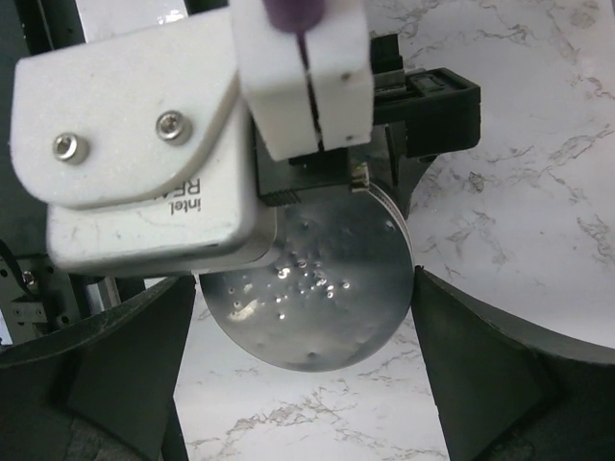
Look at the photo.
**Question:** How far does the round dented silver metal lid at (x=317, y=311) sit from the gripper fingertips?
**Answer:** I estimate 1.3 cm.

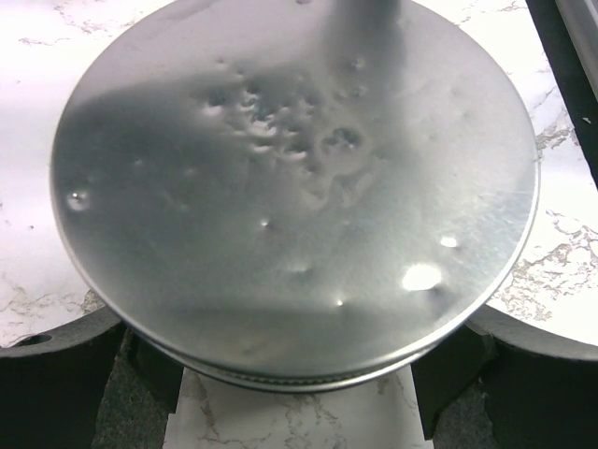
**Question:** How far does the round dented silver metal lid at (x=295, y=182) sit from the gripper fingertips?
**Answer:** I estimate 8.8 cm.

